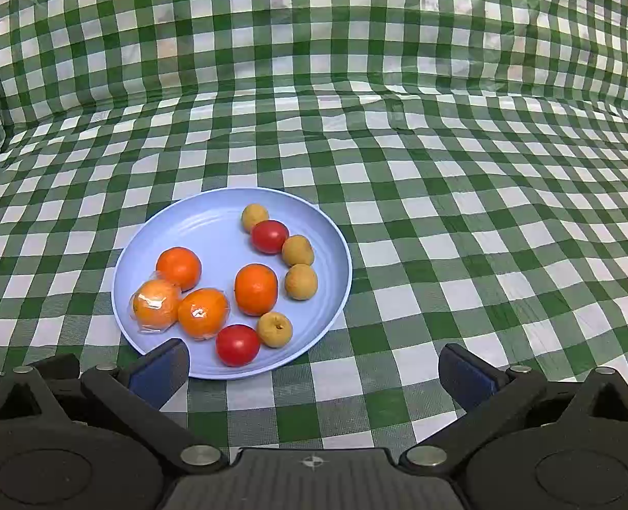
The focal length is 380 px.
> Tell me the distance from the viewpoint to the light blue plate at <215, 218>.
About 14.5 in
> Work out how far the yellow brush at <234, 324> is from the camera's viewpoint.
I can't see the yellow brush here.
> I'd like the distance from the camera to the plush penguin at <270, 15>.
I don't see the plush penguin anywhere in the frame.
